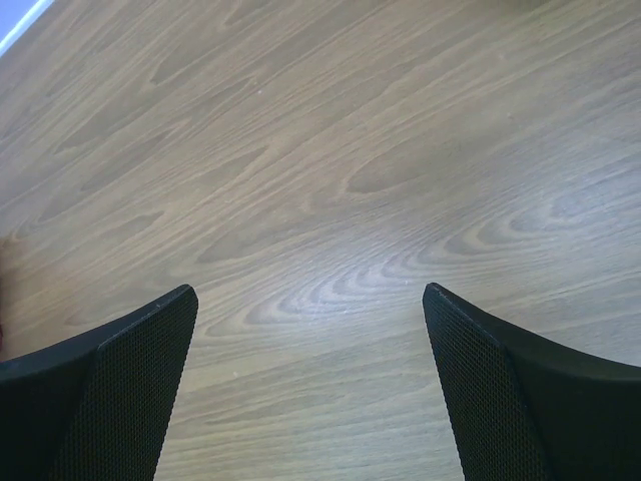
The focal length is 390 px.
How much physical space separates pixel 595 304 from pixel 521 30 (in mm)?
175

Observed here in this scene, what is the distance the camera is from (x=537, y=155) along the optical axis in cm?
23.7

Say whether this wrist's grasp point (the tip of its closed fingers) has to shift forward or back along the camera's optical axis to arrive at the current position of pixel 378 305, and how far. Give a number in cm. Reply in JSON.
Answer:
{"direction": "forward", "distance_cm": 12.5}

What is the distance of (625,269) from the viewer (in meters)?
0.210

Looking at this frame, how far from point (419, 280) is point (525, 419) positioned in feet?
0.621

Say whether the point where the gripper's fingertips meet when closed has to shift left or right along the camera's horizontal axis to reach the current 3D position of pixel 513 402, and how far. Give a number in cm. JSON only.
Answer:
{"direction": "right", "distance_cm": 4.5}

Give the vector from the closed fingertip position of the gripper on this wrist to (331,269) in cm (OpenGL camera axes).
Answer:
(1.2, 0.0, -14.5)

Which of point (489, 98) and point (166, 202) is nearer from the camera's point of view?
point (489, 98)

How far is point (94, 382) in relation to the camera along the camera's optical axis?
84 mm

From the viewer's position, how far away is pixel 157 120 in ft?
1.345

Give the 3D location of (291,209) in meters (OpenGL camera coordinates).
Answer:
(-0.025, 0.026, -0.317)

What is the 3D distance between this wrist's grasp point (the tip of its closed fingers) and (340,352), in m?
0.148

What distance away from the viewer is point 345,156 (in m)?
0.300

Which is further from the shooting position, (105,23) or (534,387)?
(105,23)

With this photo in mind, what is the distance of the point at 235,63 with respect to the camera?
0.366 metres

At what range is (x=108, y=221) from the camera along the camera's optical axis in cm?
43.0

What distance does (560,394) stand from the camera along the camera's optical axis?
64mm

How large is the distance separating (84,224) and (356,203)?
34.1 centimetres

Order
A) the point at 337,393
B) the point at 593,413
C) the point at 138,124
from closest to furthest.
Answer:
the point at 593,413 < the point at 337,393 < the point at 138,124

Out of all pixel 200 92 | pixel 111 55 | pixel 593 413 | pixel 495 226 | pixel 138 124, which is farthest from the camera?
pixel 111 55

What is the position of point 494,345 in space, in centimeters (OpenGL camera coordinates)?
(3.9, -2.3, -8.9)

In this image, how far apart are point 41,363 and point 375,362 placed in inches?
8.66

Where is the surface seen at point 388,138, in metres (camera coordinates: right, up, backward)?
(0.047, 0.075, -0.285)

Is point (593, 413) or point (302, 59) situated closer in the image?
point (593, 413)

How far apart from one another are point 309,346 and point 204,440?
0.134 metres

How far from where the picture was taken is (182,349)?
0.445ft

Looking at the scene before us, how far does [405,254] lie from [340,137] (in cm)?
10.4
